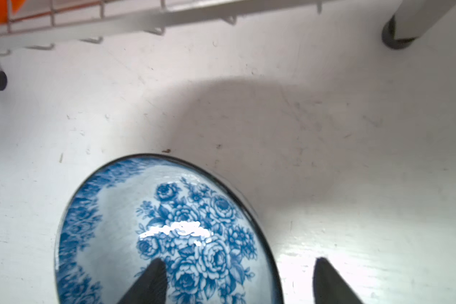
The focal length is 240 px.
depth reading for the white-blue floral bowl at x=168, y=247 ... 15.9 cm
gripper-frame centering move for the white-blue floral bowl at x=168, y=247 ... left 4.5 cm, then down 4.8 cm
